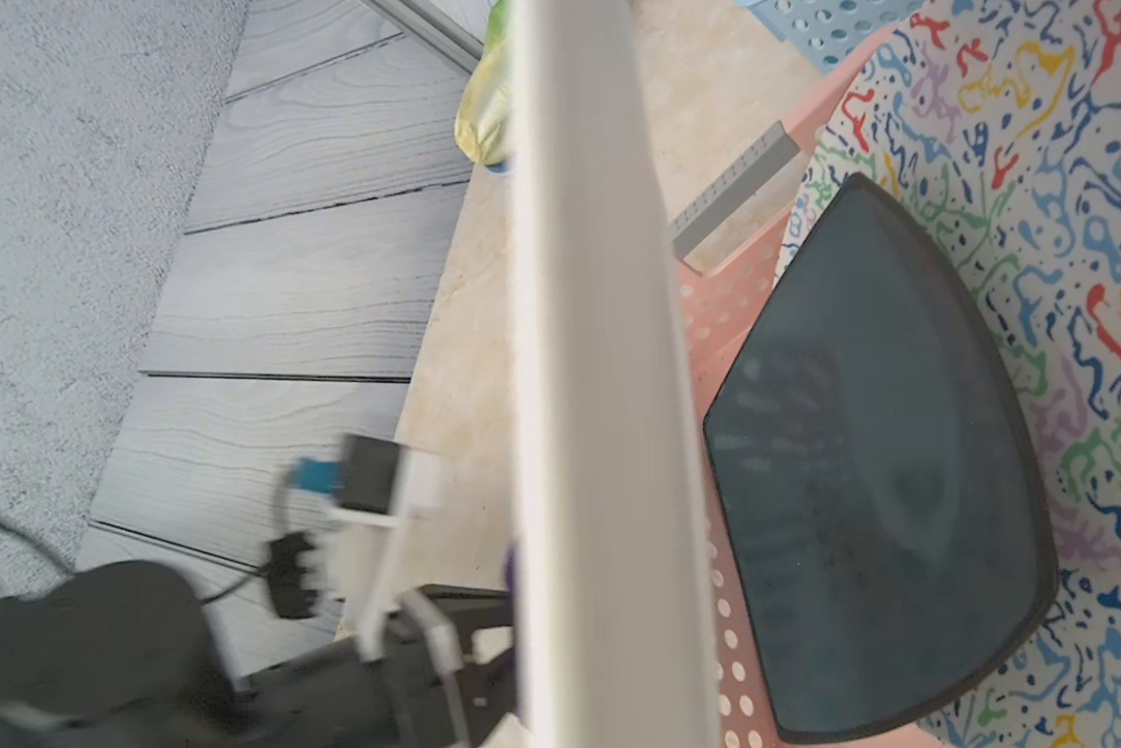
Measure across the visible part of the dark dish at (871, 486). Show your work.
Physical size: about 18.1 cm
Opposite edges: (813, 224), (935, 712)
Apparent size = sqrt((935 - 813)^2 + (712 - 224)^2) = 503 px
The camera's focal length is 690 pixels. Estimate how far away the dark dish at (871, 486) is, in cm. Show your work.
Distance from the camera = focal length * physical size / apparent size = 690 * 18.1 / 503 = 24.8 cm
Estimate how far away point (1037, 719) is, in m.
0.218
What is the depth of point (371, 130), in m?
0.723
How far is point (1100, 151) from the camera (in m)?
0.197
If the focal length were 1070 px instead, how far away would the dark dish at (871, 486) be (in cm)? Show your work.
Distance from the camera = focal length * physical size / apparent size = 1070 * 18.1 / 503 = 38.5 cm
